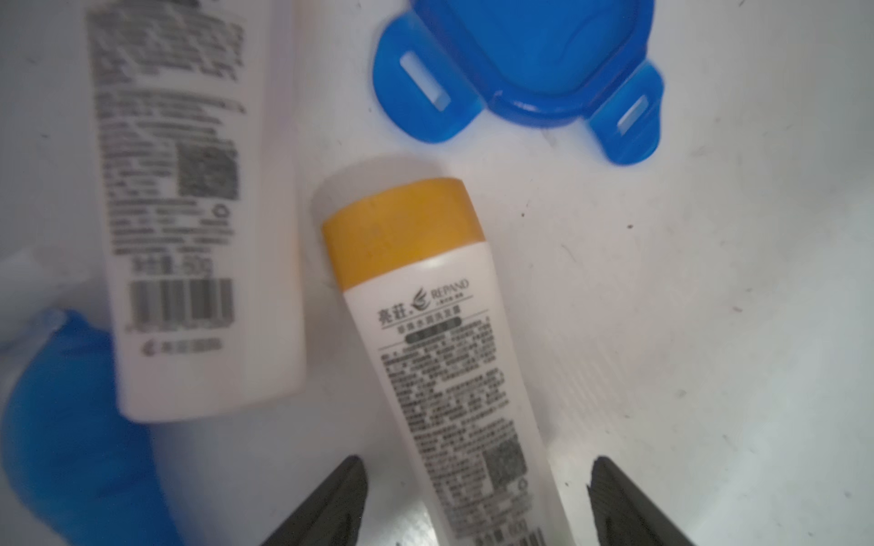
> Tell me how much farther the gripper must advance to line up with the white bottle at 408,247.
~1 cm.
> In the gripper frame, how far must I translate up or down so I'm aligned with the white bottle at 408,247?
Up by 6 cm.
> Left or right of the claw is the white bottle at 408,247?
Left.
